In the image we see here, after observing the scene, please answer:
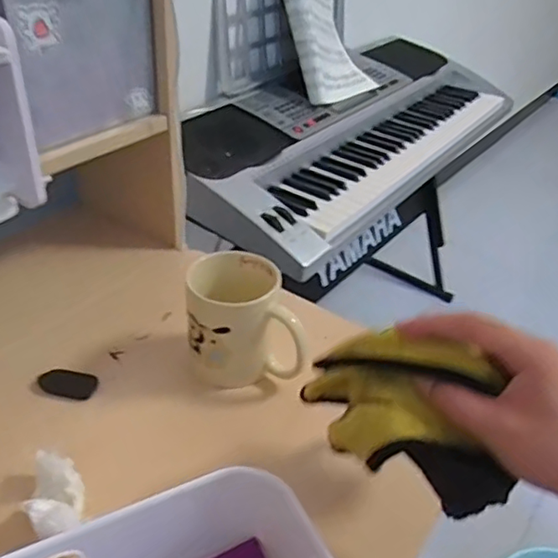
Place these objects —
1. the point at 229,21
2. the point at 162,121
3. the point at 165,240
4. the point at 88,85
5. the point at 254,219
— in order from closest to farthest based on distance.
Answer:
the point at 88,85 < the point at 162,121 < the point at 165,240 < the point at 254,219 < the point at 229,21

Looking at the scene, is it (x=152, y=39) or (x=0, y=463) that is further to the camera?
(x=152, y=39)

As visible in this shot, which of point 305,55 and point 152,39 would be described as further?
point 305,55

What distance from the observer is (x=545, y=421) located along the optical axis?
0.292 metres

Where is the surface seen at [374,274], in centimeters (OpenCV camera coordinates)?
(31.6, -1.5, 193.9)

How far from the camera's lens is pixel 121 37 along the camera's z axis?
0.546 m

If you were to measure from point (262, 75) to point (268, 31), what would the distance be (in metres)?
0.088

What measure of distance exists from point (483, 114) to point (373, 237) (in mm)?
387

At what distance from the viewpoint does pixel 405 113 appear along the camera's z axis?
4.259 feet

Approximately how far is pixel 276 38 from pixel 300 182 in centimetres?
39.2

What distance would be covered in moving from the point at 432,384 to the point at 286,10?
3.196ft

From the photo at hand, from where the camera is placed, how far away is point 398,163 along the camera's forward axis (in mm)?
1108

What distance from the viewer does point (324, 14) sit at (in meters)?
1.233

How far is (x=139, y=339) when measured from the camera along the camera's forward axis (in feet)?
1.860

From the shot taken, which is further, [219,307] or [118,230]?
[118,230]

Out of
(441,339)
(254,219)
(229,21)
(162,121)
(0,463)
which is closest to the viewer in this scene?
(441,339)

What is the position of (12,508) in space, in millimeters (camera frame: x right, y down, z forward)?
(-190, 164, 415)

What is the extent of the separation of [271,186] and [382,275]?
1029 millimetres

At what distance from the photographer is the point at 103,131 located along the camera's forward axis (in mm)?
570

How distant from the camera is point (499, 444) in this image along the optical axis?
30.0 centimetres

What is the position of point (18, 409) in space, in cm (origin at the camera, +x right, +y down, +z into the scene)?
(-21.8, 10.9, 48.9)

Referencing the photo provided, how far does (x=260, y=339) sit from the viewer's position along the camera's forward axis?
50.3 cm

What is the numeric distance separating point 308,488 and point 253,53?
0.955 m
